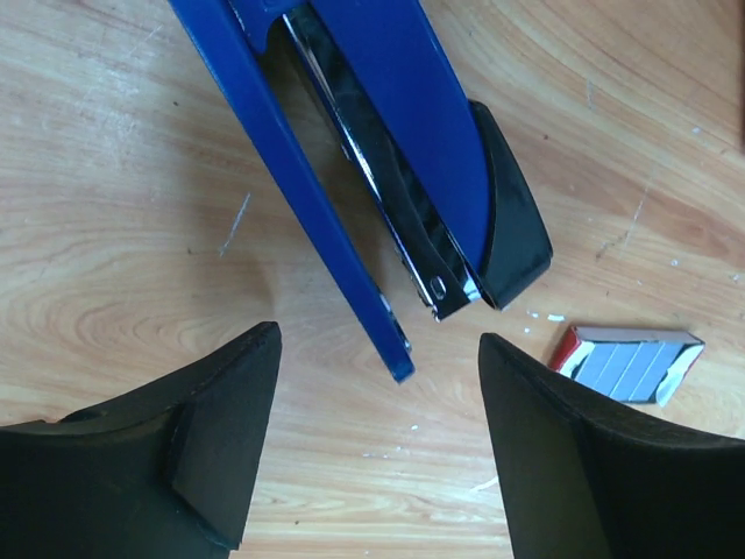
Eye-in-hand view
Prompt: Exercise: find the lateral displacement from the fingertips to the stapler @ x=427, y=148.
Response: Something like 1.2 centimetres to the right.

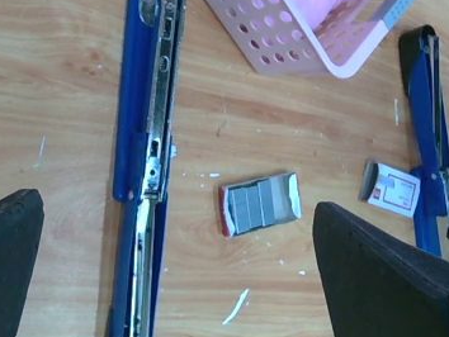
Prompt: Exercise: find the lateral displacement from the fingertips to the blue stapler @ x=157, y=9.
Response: Something like 1.7 centimetres to the left.

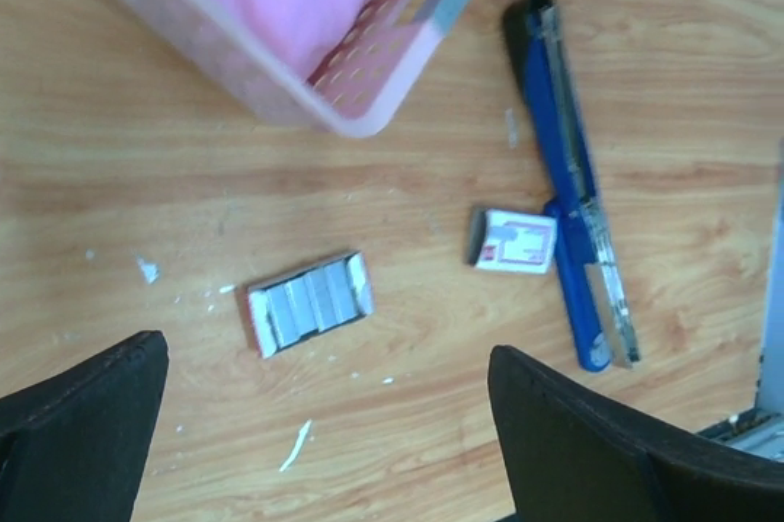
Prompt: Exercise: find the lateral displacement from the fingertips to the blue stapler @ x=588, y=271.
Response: Something like 18.8 centimetres to the right.

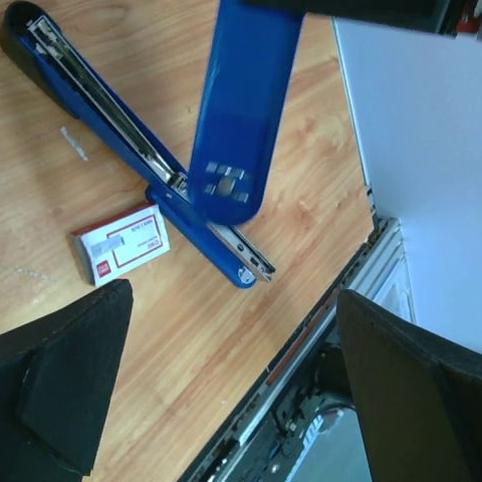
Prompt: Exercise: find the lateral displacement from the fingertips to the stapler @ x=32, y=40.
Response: Something like 11.5 centimetres to the left.

